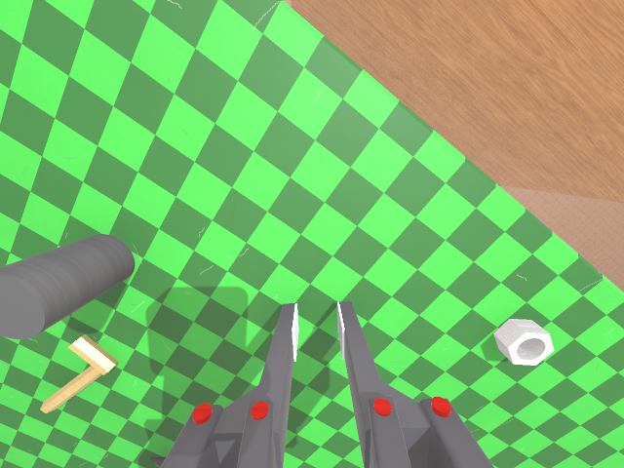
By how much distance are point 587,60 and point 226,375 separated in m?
0.585

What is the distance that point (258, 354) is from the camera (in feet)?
0.434

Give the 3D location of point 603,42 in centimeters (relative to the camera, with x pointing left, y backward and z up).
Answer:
(-37.6, -30.6, 24.8)

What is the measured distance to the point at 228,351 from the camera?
0.132m

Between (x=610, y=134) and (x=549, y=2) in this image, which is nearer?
(x=549, y=2)

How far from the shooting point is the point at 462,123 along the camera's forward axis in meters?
0.702

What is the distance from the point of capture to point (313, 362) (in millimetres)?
133

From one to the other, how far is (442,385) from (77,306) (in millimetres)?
180

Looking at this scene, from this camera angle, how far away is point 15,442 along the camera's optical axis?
0.160 m

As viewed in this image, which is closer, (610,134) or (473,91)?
(610,134)

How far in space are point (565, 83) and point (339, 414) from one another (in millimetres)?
586

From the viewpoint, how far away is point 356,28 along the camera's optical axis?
0.638m

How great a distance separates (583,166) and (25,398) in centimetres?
90.5

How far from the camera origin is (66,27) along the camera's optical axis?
8.8 cm

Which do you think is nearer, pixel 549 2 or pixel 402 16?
pixel 549 2

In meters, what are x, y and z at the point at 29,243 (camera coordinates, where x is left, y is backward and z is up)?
(0.138, -0.115, -0.005)

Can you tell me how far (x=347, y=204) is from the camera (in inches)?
4.15
